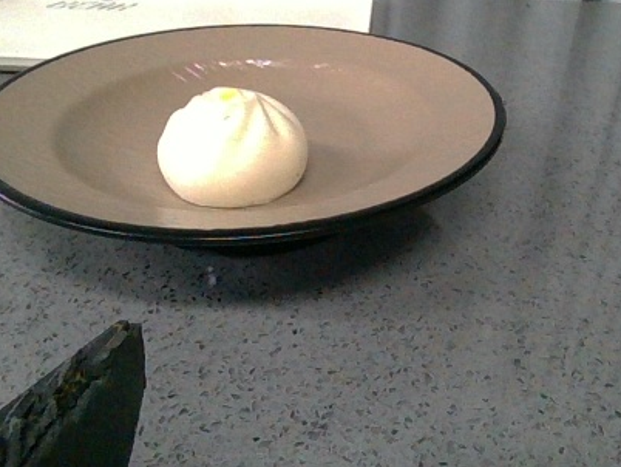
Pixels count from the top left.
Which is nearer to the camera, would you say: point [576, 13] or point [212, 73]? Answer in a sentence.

Weighing point [576, 13] against point [212, 73] for camera distance, the nearer is point [212, 73].

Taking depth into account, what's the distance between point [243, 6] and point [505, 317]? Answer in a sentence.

A straight line from point [243, 6] to point [505, 317] would be 46.4 centimeters long.

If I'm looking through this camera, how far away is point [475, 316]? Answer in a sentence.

The range from the camera to point [475, 316] is 22.3 centimeters.

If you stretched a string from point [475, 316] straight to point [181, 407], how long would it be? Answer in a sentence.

From point [475, 316] to point [181, 407] it is 10.6 centimeters.

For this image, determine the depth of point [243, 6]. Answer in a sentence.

Point [243, 6] has a depth from the camera of 58.8 centimeters.

